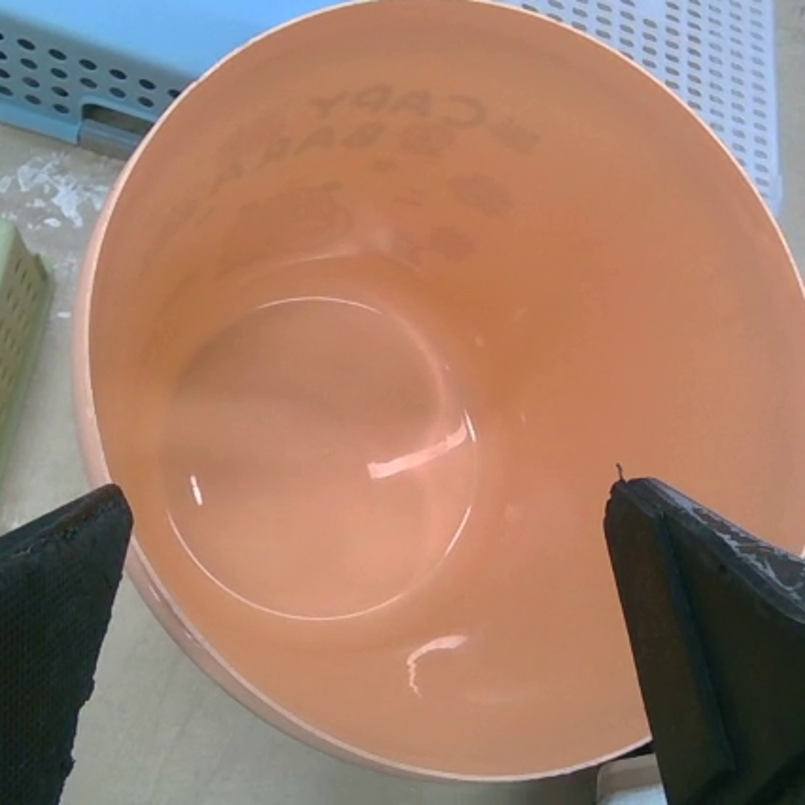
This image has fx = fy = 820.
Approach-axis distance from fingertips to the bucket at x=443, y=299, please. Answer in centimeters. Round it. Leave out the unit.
26
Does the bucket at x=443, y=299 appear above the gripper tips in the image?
yes
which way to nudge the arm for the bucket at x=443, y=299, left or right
right
